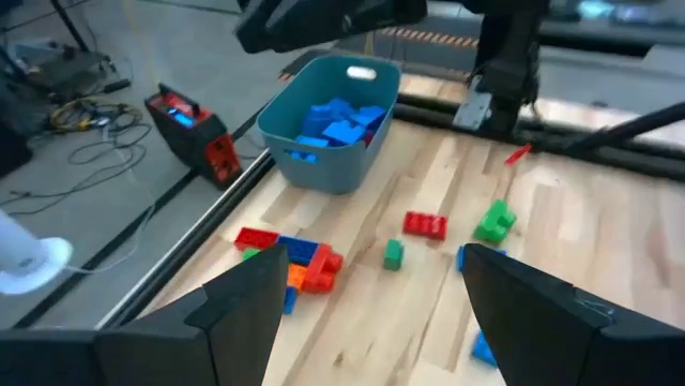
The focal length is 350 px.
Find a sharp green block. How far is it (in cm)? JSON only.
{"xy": [393, 255], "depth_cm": 47.5}
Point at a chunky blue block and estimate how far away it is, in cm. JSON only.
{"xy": [346, 134], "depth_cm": 60.2}
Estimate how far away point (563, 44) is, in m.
0.834
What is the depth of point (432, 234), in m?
0.513
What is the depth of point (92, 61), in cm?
270.8
